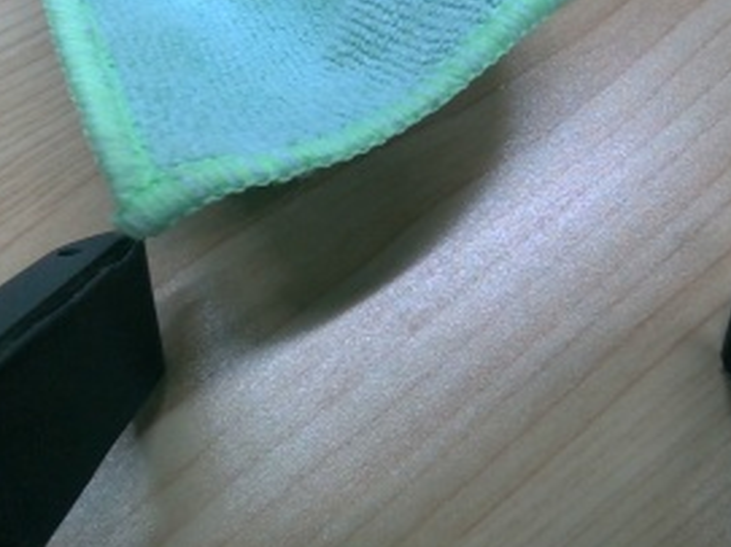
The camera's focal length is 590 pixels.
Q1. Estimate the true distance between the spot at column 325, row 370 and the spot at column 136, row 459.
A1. 3.3 centimetres

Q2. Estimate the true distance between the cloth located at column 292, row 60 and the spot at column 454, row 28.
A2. 3.3 centimetres

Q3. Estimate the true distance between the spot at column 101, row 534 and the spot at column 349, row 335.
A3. 4.9 centimetres

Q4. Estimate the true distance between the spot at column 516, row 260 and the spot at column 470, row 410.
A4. 2.8 centimetres

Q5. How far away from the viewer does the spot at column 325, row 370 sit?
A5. 9.9 centimetres

